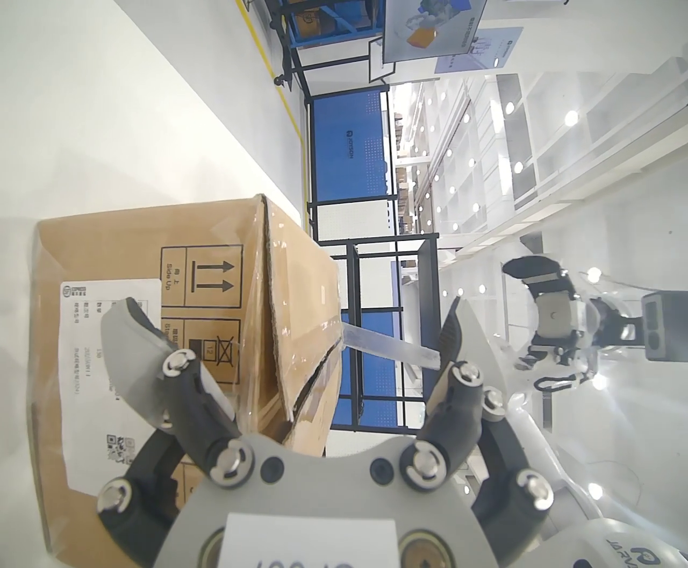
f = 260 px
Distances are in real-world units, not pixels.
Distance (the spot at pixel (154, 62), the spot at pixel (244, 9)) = 2.36 metres
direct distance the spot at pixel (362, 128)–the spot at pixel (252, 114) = 1.85 metres
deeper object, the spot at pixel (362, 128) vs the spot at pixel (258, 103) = the spot at pixel (362, 128)
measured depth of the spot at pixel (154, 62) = 0.25 metres
